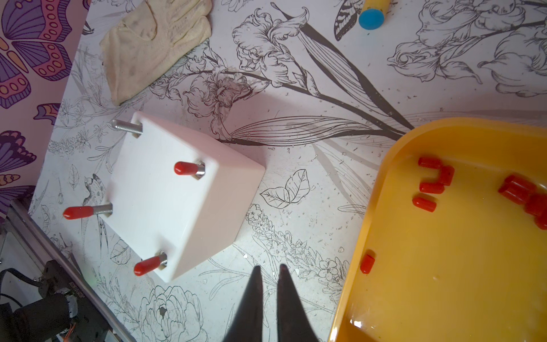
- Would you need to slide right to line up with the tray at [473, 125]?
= Yes
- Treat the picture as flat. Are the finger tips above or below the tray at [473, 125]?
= Below
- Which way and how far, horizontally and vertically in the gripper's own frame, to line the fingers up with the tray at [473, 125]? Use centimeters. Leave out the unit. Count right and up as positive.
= (14.1, 5.2)
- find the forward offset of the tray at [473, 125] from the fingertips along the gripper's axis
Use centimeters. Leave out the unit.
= 7.0
